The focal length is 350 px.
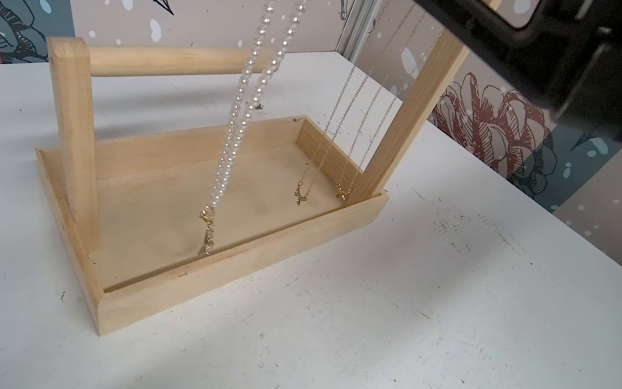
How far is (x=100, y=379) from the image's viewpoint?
7.61 inches

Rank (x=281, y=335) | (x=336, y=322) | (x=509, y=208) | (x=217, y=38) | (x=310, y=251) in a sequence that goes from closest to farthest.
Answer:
1. (x=281, y=335)
2. (x=336, y=322)
3. (x=310, y=251)
4. (x=509, y=208)
5. (x=217, y=38)

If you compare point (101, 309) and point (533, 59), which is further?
point (101, 309)

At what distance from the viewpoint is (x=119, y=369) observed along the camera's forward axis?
20.2 centimetres

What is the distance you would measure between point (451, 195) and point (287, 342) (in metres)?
0.360

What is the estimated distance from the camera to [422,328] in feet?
1.082

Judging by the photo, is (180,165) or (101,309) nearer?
(101,309)

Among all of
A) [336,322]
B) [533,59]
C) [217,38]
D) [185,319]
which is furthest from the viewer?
[217,38]

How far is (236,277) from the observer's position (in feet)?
0.932

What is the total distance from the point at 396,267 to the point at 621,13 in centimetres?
29.9

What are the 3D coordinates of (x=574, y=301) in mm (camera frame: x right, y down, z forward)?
(310, 124, 453)

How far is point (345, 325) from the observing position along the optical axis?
298 mm

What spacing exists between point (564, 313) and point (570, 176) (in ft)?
0.953

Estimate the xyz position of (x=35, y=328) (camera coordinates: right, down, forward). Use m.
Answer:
(-0.180, 0.082, 0.198)

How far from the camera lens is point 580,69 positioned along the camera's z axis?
0.336ft

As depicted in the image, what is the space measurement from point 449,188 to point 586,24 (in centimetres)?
46.0

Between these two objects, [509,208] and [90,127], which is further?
[509,208]

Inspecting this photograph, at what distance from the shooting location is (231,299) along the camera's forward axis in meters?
0.272

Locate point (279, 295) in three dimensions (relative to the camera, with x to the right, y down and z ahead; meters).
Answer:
(-0.029, 0.082, 0.293)

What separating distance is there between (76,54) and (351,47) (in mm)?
736

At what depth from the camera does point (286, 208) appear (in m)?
0.376

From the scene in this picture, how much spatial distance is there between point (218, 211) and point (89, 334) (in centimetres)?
15.4

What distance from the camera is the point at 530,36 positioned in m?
0.111
